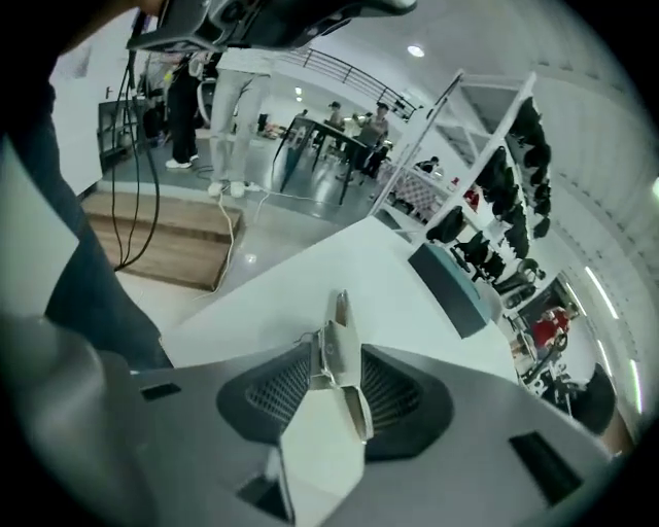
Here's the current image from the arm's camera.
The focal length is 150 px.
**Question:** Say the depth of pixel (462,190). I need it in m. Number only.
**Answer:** 0.623

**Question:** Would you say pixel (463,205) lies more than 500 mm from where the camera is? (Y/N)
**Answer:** Y

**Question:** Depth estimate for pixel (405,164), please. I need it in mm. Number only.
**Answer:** 1035

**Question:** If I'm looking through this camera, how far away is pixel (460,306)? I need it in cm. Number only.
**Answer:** 27.8

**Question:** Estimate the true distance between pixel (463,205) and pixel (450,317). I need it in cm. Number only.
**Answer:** 75.9

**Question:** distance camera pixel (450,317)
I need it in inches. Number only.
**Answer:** 11.7

